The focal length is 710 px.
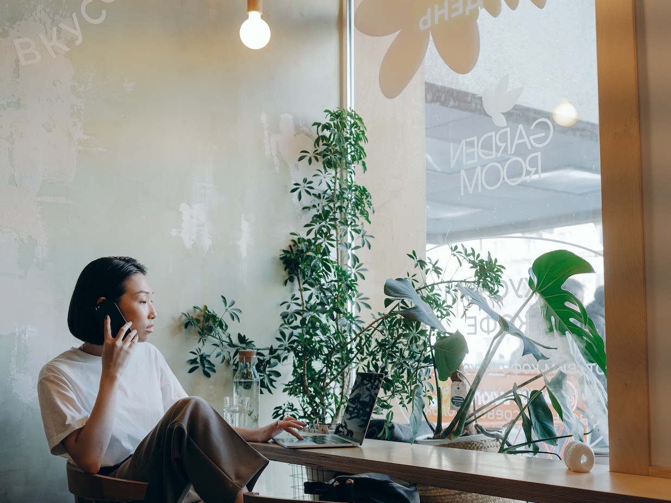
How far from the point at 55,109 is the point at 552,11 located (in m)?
2.13

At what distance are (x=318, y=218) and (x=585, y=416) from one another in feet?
5.11

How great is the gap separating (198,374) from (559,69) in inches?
81.7

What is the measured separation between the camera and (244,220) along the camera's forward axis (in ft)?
11.4

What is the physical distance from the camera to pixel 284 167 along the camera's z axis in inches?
144

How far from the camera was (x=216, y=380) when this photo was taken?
3.32 metres

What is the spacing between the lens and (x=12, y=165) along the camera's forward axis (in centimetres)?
281

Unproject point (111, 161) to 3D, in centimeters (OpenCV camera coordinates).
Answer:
(-97, -39, 309)

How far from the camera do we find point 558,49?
2969 millimetres

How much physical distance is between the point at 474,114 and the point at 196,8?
1.44 m

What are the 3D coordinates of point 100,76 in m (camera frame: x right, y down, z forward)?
(-1.01, -0.76, 3.10)

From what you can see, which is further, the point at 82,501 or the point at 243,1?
the point at 243,1

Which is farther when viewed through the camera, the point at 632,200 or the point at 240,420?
the point at 240,420

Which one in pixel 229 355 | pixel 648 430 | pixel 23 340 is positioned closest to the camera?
pixel 648 430

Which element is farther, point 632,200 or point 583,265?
point 583,265

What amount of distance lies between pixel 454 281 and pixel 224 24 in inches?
67.7

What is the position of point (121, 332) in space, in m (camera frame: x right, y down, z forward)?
(-0.69, 0.26, 2.31)

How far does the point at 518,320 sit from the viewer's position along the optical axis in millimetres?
3030

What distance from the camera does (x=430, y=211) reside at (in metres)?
3.58

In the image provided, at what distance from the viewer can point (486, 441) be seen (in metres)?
2.74

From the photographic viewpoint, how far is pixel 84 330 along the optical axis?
245cm

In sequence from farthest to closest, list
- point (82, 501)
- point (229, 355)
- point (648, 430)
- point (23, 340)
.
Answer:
point (229, 355) > point (23, 340) > point (82, 501) > point (648, 430)

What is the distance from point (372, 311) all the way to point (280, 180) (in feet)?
2.80
